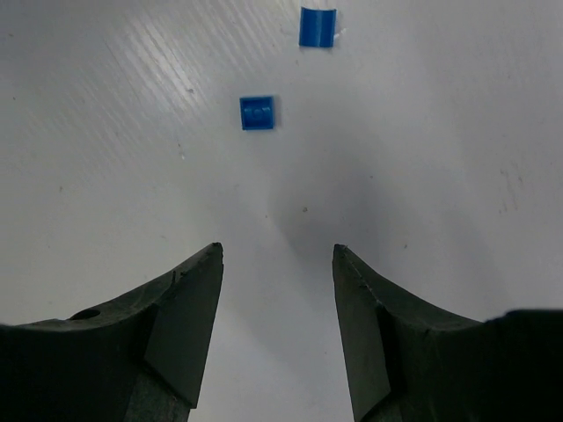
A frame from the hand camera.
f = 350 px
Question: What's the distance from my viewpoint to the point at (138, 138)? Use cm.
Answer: 19 cm.

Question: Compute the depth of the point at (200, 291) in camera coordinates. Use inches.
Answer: I'd say 4 in.

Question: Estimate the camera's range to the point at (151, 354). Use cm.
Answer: The depth is 7 cm.

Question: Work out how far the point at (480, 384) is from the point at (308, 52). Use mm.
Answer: It comes to 159 mm.

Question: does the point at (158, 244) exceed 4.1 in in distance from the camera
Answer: Yep.

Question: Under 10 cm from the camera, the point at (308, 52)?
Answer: Nope.

